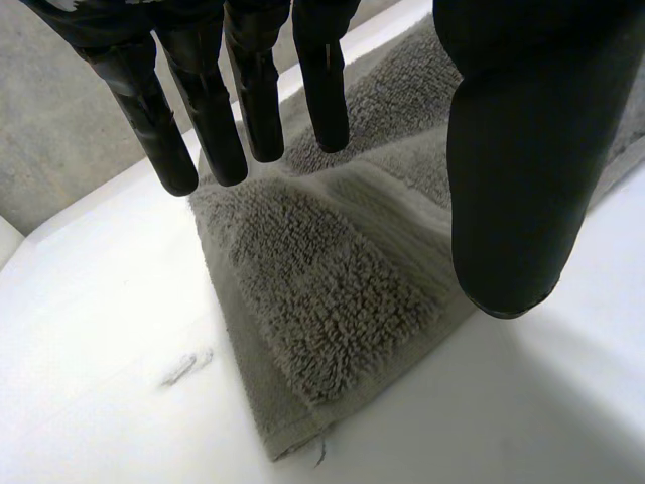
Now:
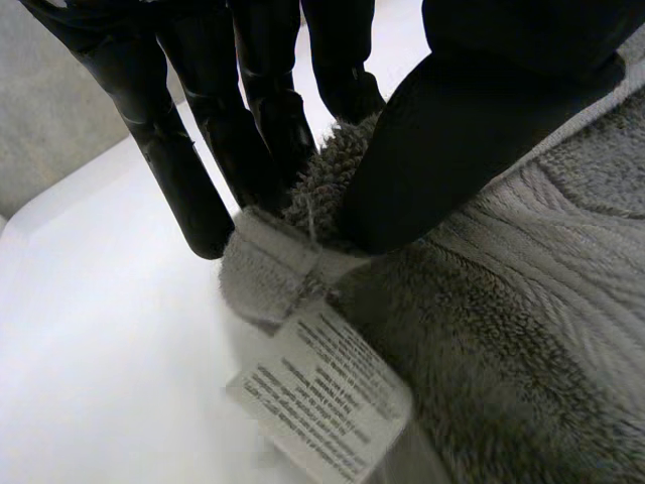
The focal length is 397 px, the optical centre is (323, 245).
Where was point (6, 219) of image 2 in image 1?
[24, 236]
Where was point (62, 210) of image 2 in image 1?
[70, 224]
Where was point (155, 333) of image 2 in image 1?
[118, 304]
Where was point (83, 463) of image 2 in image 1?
[36, 406]
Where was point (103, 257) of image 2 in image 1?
[92, 254]
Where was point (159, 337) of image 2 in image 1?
[120, 307]
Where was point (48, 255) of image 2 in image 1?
[50, 259]
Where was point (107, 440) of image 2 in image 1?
[60, 387]
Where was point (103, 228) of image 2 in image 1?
[98, 233]
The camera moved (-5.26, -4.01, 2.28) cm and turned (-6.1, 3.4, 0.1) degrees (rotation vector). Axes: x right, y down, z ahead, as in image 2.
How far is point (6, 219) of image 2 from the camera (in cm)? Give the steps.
Match in image 1: (24, 236)
Lens distortion: small
With the camera's turn undone = (24, 236) rotated by (6.1, -3.4, -0.1) degrees = (-18, 193)
Shift in y = 193 - 219 = -26 px
Pixels from centre = 193 - 245 = -52 px
Depth = (focal length · move down - pixels from centre · move ahead) / shift = (397 · (-4.01) - (-52) · 2.28) / (-26) = (-1591.97 - (-118.56)) / (-26) = -1473.41 / (-26) = 56.7 cm
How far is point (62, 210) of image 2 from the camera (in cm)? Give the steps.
Match in image 1: (70, 224)
Lens distortion: small
With the camera's turn undone = (70, 224) rotated by (6.1, -3.4, -0.1) degrees = (32, 180)
Shift in x = 32 - 62 = -30 px
Pixels from centre = 32 - 323 = -291 px
Depth = (focal length · move right - pixels from centre · move ahead) / shift = (397 · (-5.26) - (-291) · 2.28) / (-30) = (-2088.22 - (-663.48)) / (-30) = -1424.74 / (-30) = 47.5 cm
